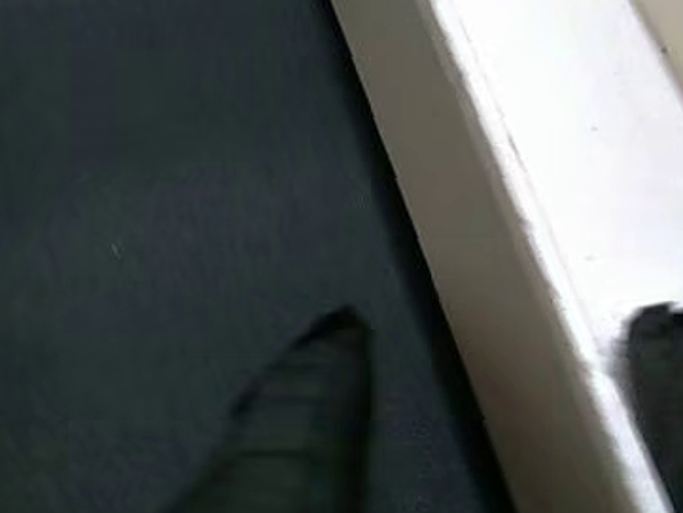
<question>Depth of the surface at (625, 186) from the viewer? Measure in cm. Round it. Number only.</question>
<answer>14</answer>
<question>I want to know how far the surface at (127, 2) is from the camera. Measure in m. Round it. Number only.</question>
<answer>0.18</answer>
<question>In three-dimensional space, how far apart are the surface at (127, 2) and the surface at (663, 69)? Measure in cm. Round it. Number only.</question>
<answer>12</answer>
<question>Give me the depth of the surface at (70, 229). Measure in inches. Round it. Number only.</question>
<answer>6</answer>
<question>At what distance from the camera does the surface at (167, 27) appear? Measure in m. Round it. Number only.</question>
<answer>0.18</answer>
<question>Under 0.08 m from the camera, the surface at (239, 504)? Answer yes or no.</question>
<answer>Yes.</answer>
